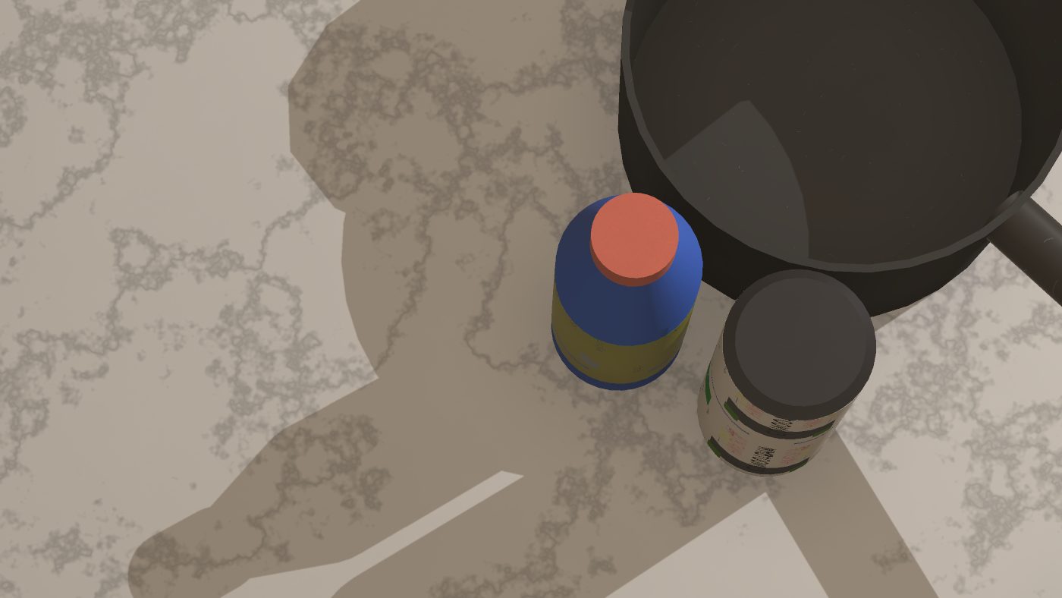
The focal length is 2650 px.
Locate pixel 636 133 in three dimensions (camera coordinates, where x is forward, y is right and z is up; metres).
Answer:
(0.975, 0.039, 0.061)

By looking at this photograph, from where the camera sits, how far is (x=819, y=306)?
91.0 centimetres

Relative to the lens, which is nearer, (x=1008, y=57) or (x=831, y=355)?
(x=831, y=355)

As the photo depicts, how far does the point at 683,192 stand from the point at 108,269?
0.242 metres

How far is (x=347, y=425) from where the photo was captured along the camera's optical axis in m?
1.036

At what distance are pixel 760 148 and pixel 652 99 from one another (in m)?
0.047

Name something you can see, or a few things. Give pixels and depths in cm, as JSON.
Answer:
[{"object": "can", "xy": [785, 371], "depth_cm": 90.5}]

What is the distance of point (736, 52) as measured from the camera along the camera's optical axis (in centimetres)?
106.6

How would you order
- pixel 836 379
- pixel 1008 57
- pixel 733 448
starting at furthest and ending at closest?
1. pixel 1008 57
2. pixel 733 448
3. pixel 836 379

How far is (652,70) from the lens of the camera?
3.492ft

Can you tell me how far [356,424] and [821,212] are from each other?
20.2 centimetres

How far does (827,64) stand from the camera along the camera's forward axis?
1.066m

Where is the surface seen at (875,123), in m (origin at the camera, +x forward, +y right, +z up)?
(1.060, 0.138, 0.070)

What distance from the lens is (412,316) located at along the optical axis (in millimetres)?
1046

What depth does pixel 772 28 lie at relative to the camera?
1.069 m

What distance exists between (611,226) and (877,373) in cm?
18.4

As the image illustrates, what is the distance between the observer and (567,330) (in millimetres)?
981
